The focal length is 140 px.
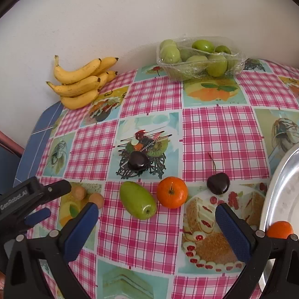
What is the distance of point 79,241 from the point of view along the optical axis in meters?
0.069

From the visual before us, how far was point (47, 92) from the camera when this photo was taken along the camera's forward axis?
48.0 centimetres

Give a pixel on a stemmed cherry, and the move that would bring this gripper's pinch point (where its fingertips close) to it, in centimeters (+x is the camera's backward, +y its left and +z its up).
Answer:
(217, 183), offset (-1.7, -7.1, 1.1)

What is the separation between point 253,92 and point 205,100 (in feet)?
0.338

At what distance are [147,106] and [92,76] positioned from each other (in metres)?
0.182

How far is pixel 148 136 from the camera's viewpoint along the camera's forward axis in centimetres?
23.3

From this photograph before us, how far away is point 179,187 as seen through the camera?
149 mm

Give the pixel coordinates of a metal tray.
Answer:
[296, 166]

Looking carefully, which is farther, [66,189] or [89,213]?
[66,189]

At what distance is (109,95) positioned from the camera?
34.8 cm

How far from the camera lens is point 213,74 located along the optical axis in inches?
9.43

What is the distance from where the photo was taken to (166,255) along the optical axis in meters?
0.137

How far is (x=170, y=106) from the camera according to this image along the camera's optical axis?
9.60 inches

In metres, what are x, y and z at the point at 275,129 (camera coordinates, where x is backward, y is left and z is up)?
(-0.156, -0.197, 0.037)

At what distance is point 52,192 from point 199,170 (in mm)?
185

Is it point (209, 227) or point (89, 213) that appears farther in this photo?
point (209, 227)

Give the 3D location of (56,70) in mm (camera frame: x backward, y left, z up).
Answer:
(-313, 285, 249)

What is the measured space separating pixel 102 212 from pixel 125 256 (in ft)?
0.254

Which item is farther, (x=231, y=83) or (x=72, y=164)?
(x=72, y=164)
